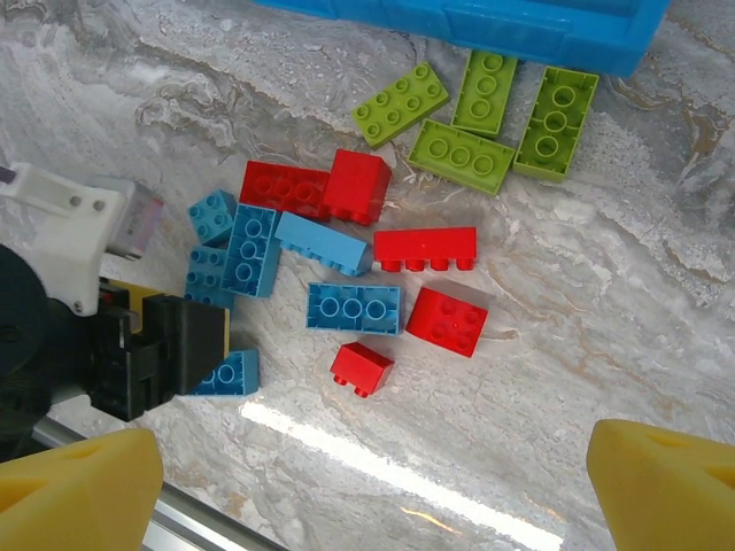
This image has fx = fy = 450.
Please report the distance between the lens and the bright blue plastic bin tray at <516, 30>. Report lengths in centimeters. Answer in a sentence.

It's 25.6 cm away.

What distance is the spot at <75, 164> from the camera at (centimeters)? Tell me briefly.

Approximately 39.8 cm.

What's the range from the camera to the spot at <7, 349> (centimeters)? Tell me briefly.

Depth: 15.1 cm.

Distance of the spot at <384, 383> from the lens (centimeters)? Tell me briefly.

Roughly 30.9 cm.

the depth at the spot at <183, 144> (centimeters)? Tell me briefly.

Roughly 36.8 cm.

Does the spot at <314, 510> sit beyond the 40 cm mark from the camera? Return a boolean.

False

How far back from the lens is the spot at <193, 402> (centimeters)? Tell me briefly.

34.9 cm.

